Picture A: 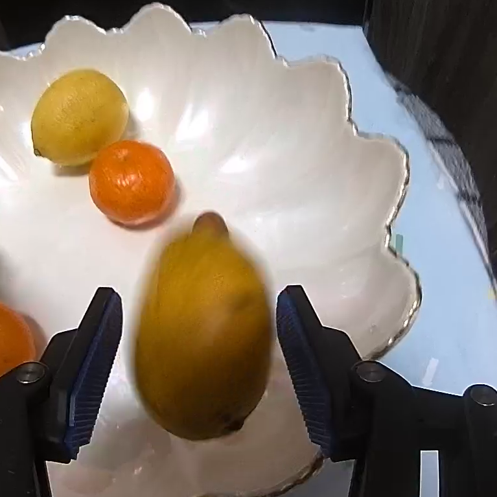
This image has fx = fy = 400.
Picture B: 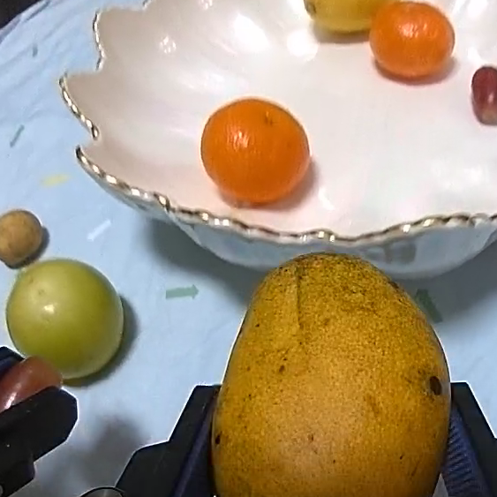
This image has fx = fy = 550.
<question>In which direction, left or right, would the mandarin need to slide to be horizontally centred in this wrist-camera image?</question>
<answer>left</answer>
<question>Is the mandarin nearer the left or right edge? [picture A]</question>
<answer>left</answer>
